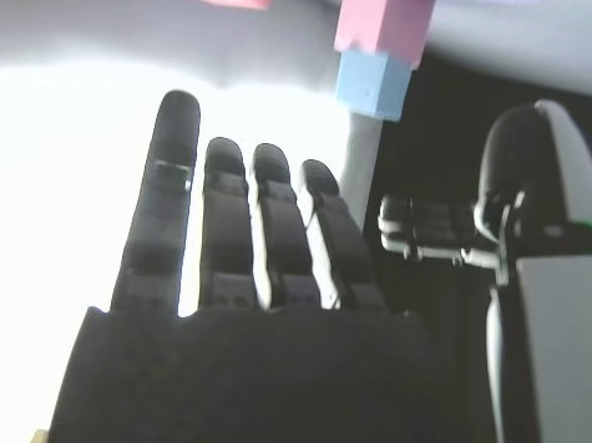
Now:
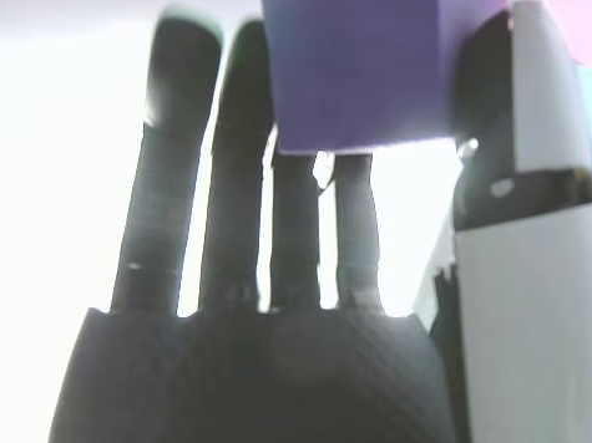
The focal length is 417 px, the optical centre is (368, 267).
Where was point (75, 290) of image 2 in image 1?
[10, 263]
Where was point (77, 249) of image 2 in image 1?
[9, 227]
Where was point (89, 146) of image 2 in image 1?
[11, 140]
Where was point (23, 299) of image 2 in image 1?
out of view
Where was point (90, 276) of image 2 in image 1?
[22, 251]
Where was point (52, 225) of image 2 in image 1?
out of view
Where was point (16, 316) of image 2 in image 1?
out of view
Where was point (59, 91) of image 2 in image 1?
out of view
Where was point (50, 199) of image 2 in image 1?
out of view
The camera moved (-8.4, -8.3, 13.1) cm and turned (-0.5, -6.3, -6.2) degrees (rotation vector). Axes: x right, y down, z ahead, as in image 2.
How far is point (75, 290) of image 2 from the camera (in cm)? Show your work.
Match in image 1: (10, 263)
Lens distortion: too large to triangulate
Depth by eye ≈ 44.7 cm
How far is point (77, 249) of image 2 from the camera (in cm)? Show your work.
Match in image 1: (9, 227)
Lens distortion: too large to triangulate
Depth by eye ≈ 43.1 cm
